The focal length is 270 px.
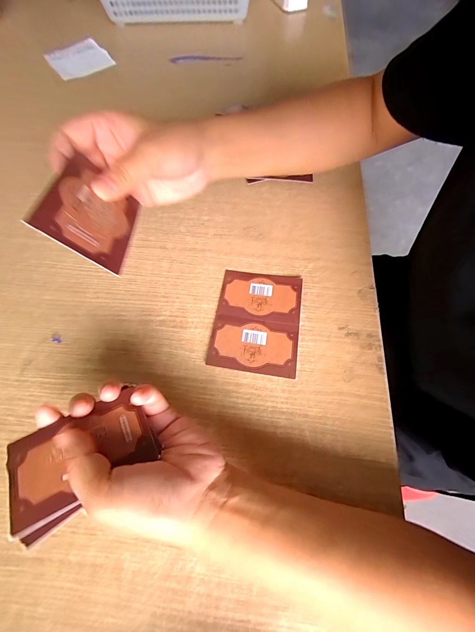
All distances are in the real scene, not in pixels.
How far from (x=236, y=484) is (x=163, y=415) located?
6.9cm

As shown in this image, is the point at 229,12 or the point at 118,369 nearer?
the point at 118,369

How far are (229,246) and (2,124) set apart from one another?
60.6 centimetres

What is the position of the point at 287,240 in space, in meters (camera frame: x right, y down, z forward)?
(0.059, -0.089, 0.319)

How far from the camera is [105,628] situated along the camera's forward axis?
18.0 cm

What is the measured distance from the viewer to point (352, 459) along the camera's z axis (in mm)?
221

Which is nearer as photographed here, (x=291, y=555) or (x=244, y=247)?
(x=291, y=555)

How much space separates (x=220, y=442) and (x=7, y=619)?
0.175 metres

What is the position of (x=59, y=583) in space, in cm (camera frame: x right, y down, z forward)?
(-12.3, 18.6, 19.0)

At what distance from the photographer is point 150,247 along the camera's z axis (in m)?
0.316

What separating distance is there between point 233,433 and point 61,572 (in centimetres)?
15.1

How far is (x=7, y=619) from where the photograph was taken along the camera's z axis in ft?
0.598

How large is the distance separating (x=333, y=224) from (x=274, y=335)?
0.538ft

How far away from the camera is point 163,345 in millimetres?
265

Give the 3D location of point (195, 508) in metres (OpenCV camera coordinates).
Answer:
(-0.024, 0.109, 0.154)

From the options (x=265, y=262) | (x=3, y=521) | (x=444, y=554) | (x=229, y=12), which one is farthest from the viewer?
(x=229, y=12)

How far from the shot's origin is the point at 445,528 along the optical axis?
17.02 inches

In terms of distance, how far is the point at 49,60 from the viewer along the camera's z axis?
499 mm

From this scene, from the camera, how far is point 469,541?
0.417m

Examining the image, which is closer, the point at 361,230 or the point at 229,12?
the point at 361,230

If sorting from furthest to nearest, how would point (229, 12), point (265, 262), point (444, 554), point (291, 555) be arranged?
point (229, 12) > point (265, 262) > point (444, 554) > point (291, 555)

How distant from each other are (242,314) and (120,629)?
0.244 metres

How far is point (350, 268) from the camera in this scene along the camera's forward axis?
0.302 meters
